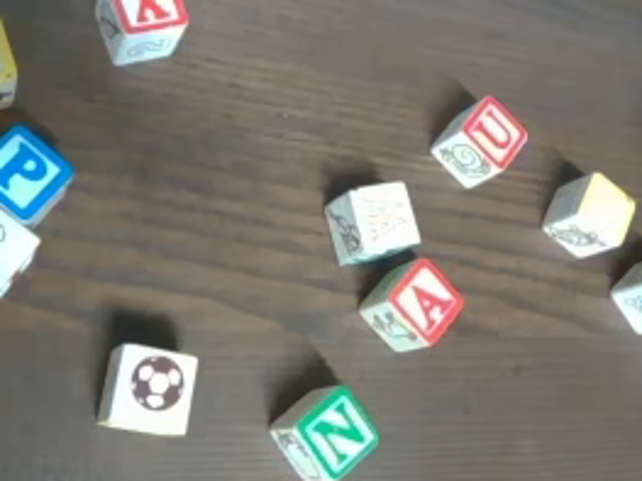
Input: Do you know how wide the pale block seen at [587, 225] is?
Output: approx. 4.1 centimeters
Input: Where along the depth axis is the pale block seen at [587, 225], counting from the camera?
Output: approx. 40.7 centimeters
